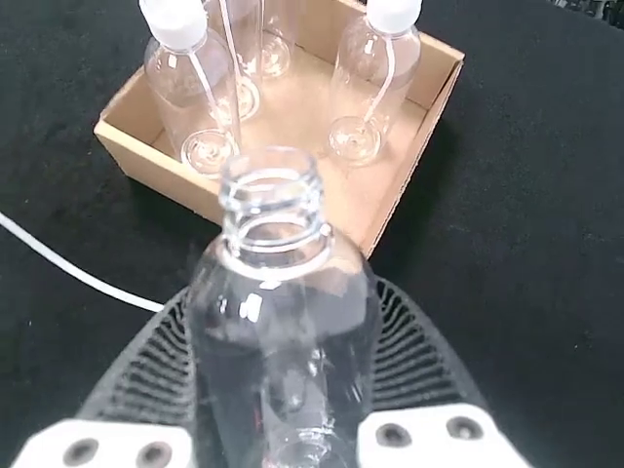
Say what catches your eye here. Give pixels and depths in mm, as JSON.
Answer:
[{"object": "cardboard box", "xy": [146, 150], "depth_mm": 228}]

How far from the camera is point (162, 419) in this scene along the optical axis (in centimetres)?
8.5

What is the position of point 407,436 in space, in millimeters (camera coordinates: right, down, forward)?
(18, 36, 78)

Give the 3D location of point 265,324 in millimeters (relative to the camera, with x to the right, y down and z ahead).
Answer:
(-10, 22, 102)

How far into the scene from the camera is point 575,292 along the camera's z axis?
26.5cm

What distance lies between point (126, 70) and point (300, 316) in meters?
0.277

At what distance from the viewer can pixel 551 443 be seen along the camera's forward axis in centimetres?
23.5

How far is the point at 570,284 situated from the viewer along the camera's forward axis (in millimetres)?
267

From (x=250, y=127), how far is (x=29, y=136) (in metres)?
0.143

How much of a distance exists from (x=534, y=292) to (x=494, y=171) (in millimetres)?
82

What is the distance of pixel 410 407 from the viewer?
88mm

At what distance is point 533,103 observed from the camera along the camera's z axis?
0.315m

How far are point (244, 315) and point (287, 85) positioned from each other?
0.786 ft

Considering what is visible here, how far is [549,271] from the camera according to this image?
26.9cm

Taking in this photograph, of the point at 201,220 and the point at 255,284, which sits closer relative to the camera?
the point at 255,284

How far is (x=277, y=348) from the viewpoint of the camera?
10.2 centimetres

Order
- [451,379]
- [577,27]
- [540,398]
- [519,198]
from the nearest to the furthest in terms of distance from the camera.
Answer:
[451,379], [540,398], [519,198], [577,27]

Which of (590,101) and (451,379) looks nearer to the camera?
(451,379)
